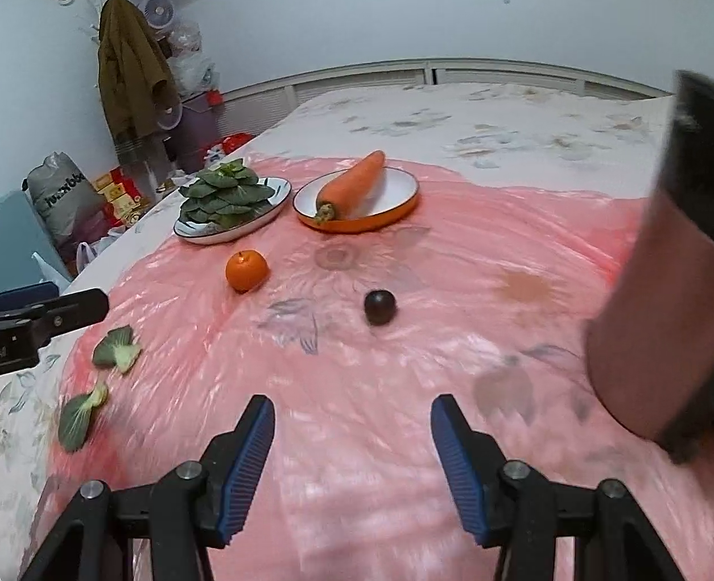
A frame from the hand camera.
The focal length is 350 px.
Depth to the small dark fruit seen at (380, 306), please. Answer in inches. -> 11.4 inches
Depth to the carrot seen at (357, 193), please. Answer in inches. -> 17.0 inches
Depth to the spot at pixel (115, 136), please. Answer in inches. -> 53.7 inches
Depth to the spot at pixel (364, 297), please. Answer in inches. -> 12.7 inches
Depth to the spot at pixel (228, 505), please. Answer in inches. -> 2.6 inches
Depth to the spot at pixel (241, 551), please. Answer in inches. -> 6.2 inches
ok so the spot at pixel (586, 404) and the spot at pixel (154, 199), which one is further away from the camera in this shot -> the spot at pixel (154, 199)
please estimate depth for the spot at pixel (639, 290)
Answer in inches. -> 6.8 inches
